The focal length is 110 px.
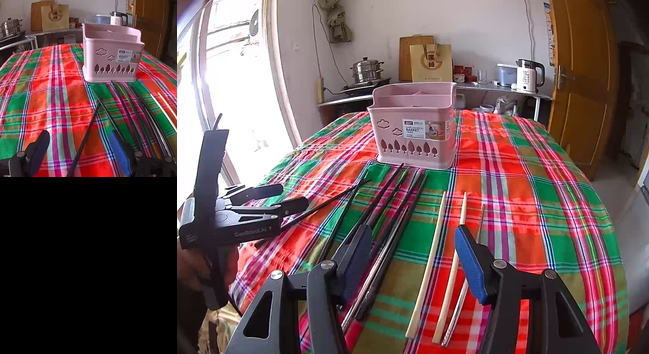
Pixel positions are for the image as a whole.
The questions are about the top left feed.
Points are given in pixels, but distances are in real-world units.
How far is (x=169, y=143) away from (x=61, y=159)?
0.611ft

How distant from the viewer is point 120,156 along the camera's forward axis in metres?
0.076

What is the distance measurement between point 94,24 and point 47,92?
0.738ft

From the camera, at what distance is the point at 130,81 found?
0.291m

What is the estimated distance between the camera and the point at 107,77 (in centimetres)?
28.0

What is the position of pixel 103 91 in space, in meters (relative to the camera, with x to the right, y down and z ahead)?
(0.034, 0.006, 0.248)

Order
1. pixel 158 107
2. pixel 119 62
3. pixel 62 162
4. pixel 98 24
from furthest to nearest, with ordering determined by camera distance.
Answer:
pixel 98 24
pixel 119 62
pixel 158 107
pixel 62 162

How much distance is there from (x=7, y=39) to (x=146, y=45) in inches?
69.32

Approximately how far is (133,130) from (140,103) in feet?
0.250

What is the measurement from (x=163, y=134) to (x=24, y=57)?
1.777 ft

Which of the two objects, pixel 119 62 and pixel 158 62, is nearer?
pixel 119 62

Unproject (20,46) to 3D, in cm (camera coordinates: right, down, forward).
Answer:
(-74.1, -49.7, 101.3)

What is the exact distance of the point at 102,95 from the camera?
9.28 inches

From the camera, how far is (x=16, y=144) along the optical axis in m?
0.132

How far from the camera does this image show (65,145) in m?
0.144

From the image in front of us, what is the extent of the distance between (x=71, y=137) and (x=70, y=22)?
59.03 inches

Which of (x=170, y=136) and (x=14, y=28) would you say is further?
(x=14, y=28)

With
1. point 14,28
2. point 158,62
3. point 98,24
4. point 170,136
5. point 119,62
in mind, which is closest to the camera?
point 170,136

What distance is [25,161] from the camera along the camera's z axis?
56mm

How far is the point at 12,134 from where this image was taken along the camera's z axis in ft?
0.480

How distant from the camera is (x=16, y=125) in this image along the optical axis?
0.163 m

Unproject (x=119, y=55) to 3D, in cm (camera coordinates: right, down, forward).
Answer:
(7.2, -7.7, 24.7)
